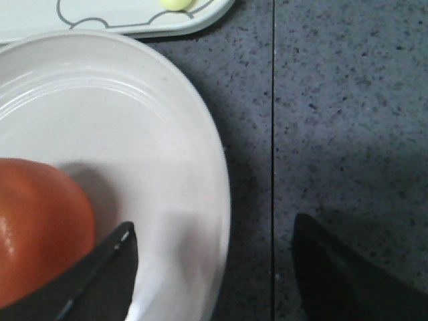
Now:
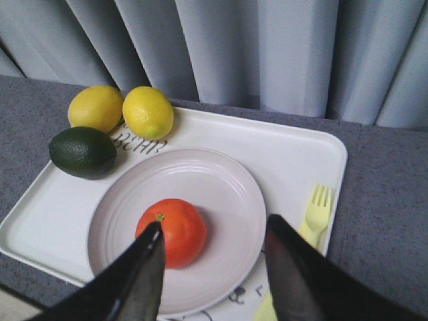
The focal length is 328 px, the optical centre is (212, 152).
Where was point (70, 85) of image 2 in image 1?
out of view
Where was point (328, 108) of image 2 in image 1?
out of view
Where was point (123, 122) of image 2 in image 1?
out of view
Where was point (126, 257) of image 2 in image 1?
on the gripper
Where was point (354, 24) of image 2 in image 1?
out of view
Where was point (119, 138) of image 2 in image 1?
out of view
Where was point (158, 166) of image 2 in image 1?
out of view
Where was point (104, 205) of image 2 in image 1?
out of view
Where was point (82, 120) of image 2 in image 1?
out of view
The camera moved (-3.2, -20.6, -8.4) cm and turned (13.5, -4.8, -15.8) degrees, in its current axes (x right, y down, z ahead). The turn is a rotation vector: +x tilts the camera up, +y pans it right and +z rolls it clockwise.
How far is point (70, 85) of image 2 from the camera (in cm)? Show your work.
Same point in image 1: out of view, so can't triangulate
Depth ~ 58.0 cm
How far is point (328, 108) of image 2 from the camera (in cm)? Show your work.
Same point in image 1: out of view, so can't triangulate
Depth ~ 45.1 cm
